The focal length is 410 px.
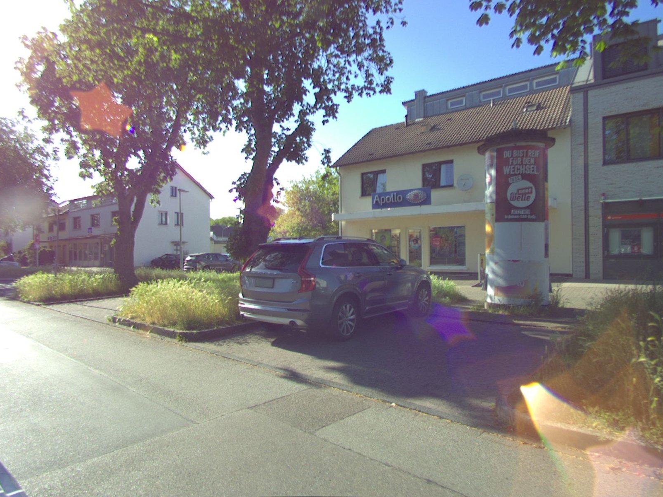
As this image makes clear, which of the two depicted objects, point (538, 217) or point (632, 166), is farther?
point (632, 166)

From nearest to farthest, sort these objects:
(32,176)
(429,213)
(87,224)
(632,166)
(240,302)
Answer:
(240,302), (632,166), (429,213), (32,176), (87,224)

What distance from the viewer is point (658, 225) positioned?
15.4 m

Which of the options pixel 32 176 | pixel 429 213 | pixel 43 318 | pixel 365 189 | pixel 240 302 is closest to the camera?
pixel 240 302

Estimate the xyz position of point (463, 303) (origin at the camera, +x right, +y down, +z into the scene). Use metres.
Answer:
(3.34, 1.36, 10.68)

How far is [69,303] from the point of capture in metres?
12.2

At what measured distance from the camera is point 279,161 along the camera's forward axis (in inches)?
423

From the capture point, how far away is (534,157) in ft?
31.1

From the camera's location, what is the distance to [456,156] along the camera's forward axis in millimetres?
19661

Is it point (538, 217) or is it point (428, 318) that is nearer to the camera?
point (428, 318)

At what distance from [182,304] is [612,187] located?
637 inches

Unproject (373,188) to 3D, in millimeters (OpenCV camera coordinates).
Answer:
(2255, -3149, 22440)

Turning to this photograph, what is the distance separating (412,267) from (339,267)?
2.62 metres

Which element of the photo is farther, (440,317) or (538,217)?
(538,217)

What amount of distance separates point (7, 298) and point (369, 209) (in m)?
15.1

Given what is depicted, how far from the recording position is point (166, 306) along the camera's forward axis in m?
8.25

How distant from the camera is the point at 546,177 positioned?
9542 mm

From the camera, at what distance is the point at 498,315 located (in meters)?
8.90

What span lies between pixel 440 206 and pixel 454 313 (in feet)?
32.8

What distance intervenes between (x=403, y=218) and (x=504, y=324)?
13.4 meters

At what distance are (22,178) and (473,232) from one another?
32801 mm

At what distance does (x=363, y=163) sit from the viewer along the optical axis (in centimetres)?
2263

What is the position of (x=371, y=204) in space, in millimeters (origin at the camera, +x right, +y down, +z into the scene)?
(1975, -2117, 20663)
